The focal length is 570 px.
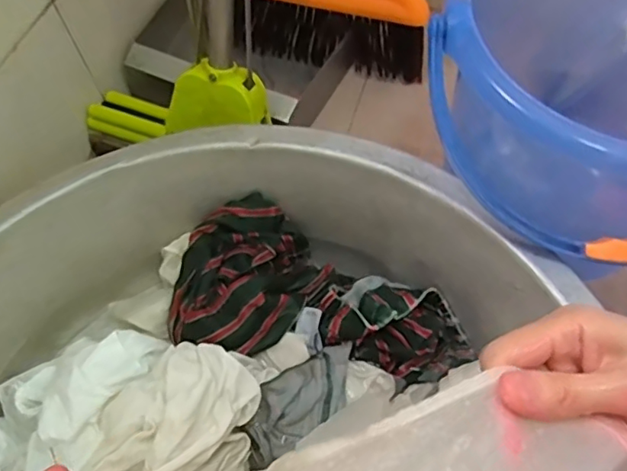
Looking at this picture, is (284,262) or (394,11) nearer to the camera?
(284,262)

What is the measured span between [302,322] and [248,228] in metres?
0.111

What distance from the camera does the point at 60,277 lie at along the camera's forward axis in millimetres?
579

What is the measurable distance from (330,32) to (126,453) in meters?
0.585

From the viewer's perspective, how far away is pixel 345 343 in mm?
533

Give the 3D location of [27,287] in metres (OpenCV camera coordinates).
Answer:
(-0.284, 0.052, 0.556)

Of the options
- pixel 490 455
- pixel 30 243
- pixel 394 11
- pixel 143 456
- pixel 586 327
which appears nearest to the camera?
pixel 490 455

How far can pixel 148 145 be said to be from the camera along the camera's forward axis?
0.556 metres

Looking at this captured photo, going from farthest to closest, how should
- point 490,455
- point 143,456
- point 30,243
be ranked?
point 30,243 → point 143,456 → point 490,455

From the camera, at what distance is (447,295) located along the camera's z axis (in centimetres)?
56.1

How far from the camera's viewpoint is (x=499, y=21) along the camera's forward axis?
0.778 metres

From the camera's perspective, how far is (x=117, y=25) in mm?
708

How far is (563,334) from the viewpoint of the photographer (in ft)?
0.884

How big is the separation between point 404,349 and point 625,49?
45.1cm

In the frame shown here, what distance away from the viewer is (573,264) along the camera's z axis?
472 millimetres

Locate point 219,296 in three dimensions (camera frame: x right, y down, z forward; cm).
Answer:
(-9.3, 6.0, 55.4)

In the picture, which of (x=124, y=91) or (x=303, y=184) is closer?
(x=303, y=184)

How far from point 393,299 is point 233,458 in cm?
20.9

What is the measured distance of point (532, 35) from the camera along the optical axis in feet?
2.482

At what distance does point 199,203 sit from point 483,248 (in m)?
0.290

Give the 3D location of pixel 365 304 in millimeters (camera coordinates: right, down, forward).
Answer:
(49, 65, 531)

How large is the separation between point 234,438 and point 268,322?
0.362 ft

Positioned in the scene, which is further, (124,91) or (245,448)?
(124,91)
